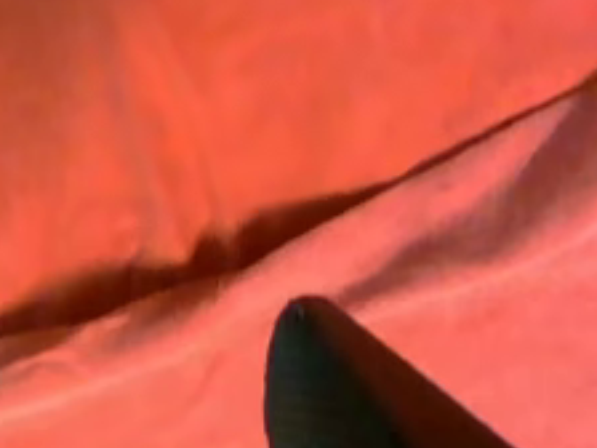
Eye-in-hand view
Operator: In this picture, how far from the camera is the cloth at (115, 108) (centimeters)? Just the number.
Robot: 22.1
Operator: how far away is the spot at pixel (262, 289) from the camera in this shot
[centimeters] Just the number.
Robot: 22.1
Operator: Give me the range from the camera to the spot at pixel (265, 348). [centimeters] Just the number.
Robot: 23.1
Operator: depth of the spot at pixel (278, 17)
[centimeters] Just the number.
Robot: 20.7
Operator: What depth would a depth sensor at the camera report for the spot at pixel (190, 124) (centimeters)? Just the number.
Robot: 21.8
